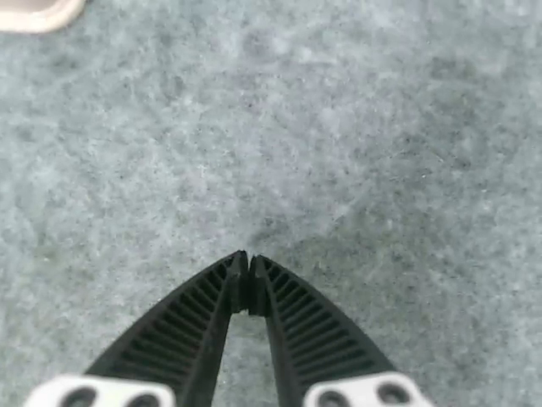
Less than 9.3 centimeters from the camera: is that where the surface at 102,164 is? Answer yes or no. no
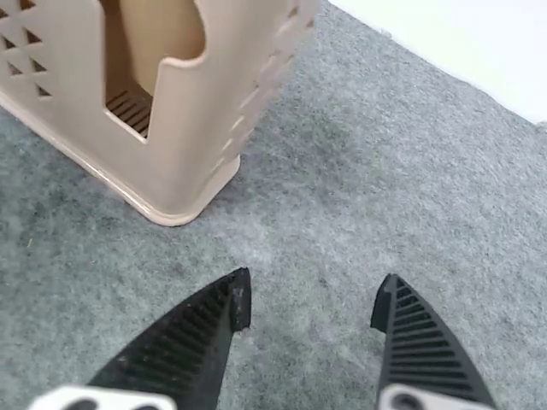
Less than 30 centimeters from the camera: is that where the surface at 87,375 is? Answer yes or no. yes
